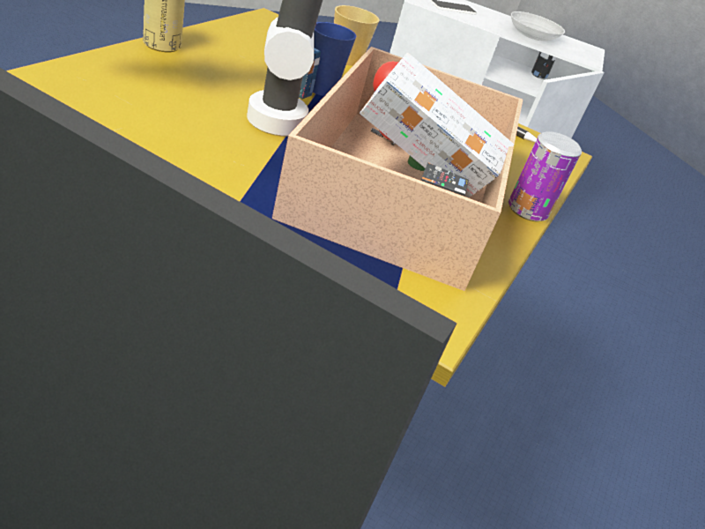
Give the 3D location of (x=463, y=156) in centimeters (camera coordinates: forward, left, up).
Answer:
(84.8, -14.7, 14.2)

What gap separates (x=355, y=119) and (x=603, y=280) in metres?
1.736

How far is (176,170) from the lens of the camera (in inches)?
15.37

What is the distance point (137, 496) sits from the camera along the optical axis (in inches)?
22.96

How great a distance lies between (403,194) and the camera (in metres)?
0.752

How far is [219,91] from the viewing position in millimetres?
1070

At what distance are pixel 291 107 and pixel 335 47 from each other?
0.170 metres

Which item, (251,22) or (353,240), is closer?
(353,240)

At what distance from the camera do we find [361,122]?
1.096m

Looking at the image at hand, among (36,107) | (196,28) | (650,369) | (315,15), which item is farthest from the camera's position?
(650,369)

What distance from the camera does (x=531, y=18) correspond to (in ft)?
7.465

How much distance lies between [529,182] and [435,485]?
0.928m

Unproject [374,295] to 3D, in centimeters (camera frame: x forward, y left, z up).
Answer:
(34.3, -1.2, -1.7)

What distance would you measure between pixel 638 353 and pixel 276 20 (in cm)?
178.4

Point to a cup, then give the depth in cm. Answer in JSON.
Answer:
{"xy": [331, 54], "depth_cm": 109.6}

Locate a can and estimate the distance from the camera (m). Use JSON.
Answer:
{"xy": [544, 175], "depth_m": 0.932}

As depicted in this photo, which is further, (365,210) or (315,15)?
(315,15)

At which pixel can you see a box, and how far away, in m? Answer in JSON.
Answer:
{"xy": [436, 125], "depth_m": 0.831}

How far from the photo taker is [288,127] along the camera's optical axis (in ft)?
3.241

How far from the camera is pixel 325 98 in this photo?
0.856m
